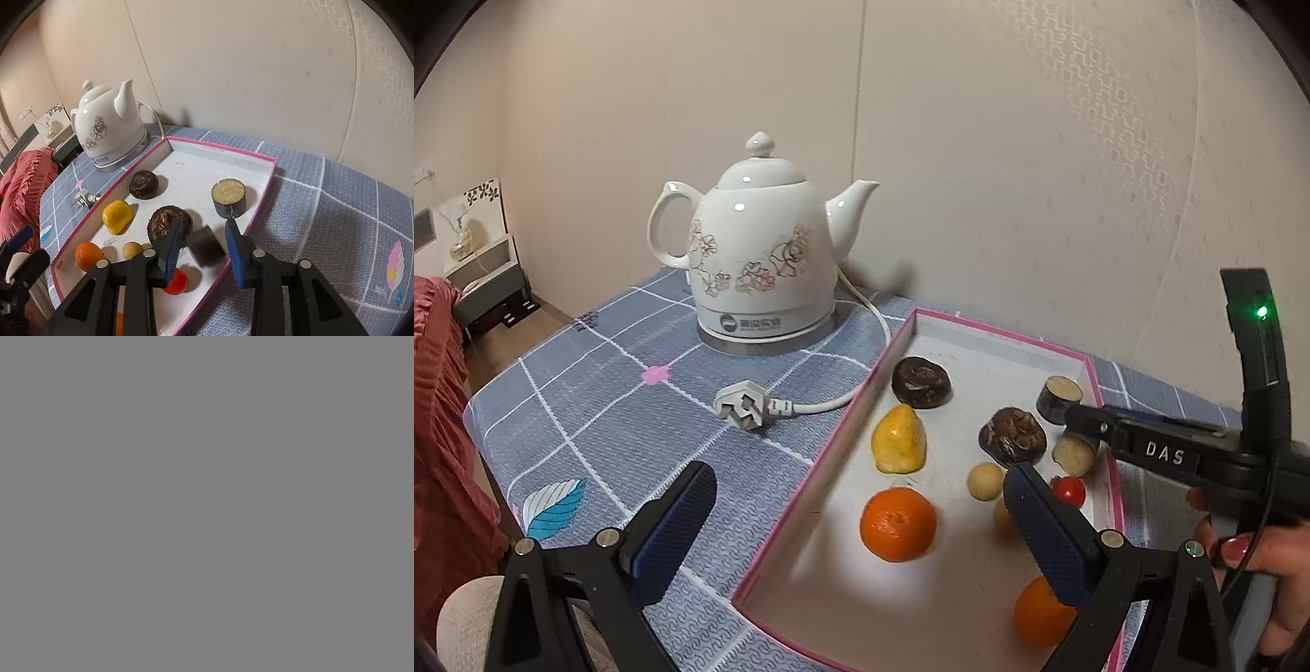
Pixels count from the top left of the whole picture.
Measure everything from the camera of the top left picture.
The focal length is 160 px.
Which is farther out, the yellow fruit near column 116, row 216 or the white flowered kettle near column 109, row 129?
The white flowered kettle
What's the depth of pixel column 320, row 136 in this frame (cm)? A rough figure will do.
19 centimeters
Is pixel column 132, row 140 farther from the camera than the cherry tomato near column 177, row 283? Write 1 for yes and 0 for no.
1
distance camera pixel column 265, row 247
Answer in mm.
136 millimeters
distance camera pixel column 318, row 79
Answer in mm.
133 millimeters
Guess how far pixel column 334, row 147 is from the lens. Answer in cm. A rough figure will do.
18 centimeters
